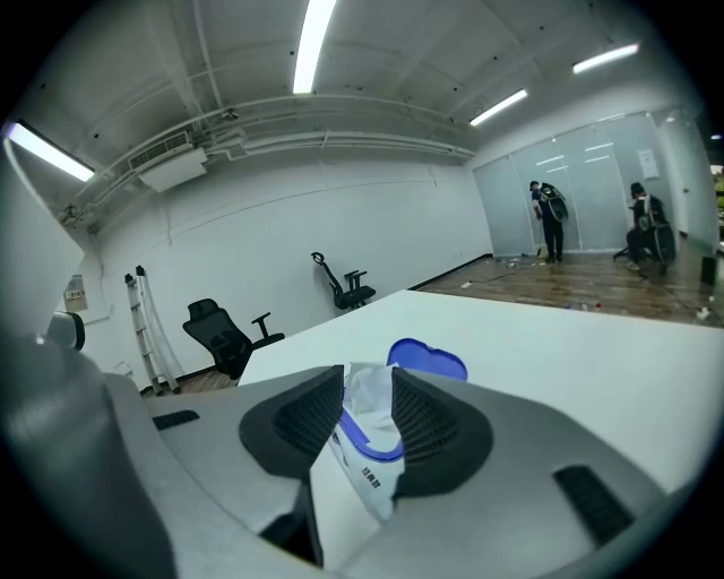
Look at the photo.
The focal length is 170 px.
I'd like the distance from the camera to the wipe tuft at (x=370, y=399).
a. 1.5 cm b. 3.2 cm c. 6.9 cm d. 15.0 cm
d
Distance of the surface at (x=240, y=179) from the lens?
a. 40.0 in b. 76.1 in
b
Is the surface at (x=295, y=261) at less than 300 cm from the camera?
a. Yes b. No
a
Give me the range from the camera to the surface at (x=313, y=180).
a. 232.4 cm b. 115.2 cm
a
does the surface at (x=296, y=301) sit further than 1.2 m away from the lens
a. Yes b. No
a
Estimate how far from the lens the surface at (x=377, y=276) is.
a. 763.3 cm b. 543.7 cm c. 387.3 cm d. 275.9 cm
d
